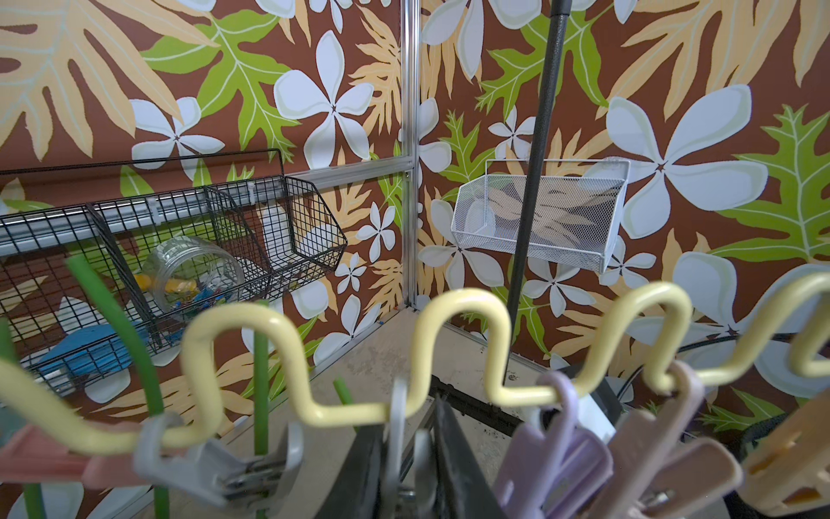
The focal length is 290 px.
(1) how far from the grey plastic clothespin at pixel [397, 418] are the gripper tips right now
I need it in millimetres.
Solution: 16 mm
